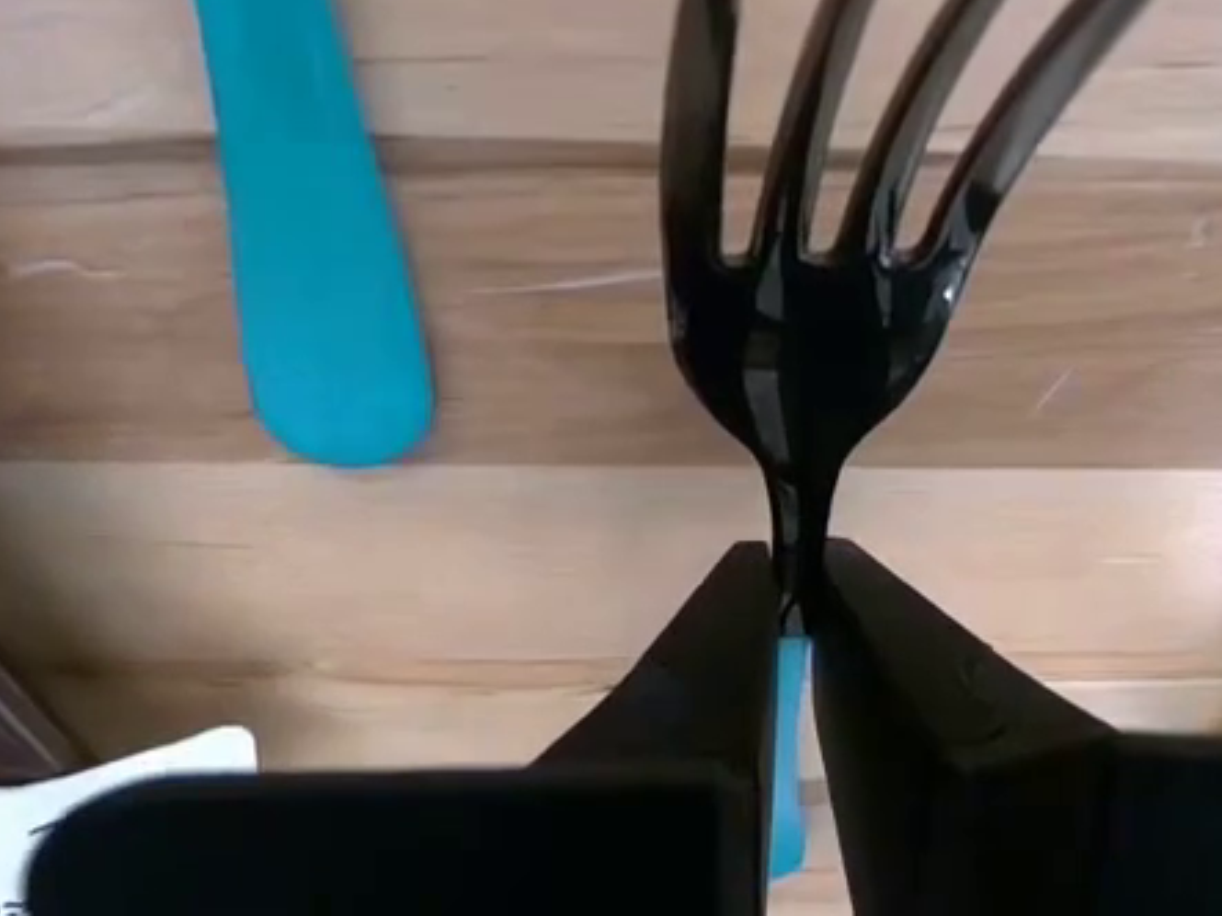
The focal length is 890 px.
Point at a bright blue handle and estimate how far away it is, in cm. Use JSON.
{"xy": [318, 266], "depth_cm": 9.0}
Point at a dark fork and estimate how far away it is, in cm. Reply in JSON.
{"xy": [809, 326], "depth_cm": 8.7}
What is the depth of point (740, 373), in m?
0.090
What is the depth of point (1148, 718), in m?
0.174
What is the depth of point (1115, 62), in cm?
8.5
